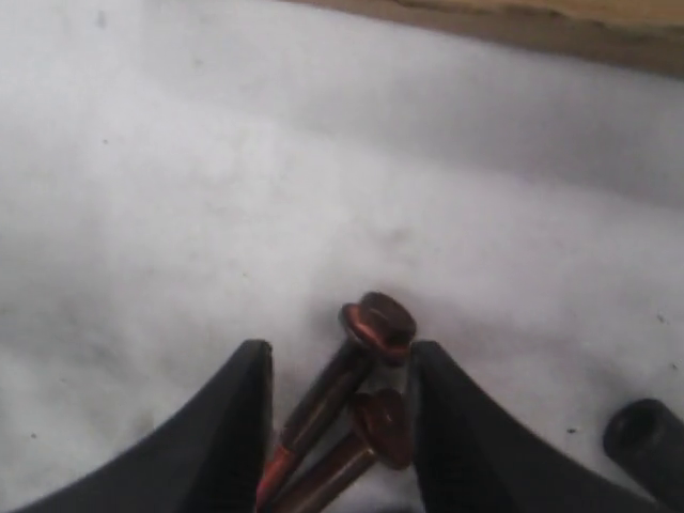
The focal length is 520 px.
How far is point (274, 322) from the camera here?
0.494 feet

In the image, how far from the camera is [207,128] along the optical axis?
14.6 cm

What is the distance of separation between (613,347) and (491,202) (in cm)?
4.9

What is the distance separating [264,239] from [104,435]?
8.1cm

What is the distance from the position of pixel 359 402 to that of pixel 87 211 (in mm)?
95

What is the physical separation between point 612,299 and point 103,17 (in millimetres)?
156

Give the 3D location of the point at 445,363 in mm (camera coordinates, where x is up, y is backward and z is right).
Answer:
(-26, -103, 20)

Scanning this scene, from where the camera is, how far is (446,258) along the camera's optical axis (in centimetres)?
14.1

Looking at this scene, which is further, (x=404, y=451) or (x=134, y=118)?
(x=134, y=118)

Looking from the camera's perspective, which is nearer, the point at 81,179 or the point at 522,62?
the point at 522,62

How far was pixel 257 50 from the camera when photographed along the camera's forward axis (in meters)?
0.141

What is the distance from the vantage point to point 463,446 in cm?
7.9

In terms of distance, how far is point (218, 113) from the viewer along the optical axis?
5.71 inches

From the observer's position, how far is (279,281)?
149 millimetres

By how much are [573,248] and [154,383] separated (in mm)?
125

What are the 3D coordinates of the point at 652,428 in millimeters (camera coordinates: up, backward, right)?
(-47, -127, 74)

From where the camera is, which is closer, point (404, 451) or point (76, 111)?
point (404, 451)

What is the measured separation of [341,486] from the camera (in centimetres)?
13.5

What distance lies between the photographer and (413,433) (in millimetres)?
112

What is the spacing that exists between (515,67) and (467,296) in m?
0.060

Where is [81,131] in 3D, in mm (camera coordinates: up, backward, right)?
(29, -152, -75)
